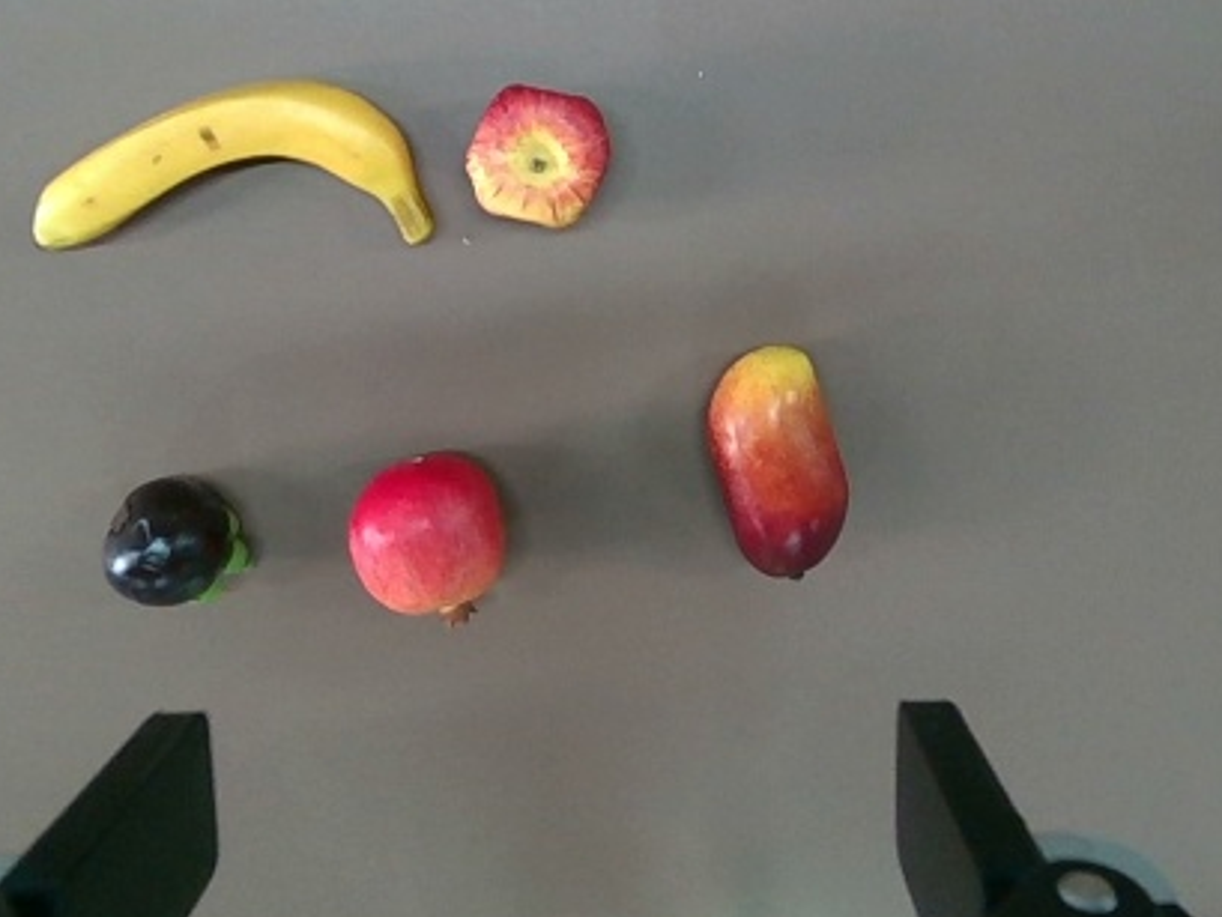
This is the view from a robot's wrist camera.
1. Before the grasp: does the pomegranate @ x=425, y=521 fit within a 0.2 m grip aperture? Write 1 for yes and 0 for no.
1
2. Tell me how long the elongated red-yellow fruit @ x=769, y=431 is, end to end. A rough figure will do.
0.11 m
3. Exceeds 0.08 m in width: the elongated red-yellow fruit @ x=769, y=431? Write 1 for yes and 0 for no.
0
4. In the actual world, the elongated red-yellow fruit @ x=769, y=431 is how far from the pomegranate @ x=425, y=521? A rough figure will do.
0.17 m
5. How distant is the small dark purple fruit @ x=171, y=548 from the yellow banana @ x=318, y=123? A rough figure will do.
0.22 m
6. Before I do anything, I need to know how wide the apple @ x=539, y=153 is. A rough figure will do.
0.06 m
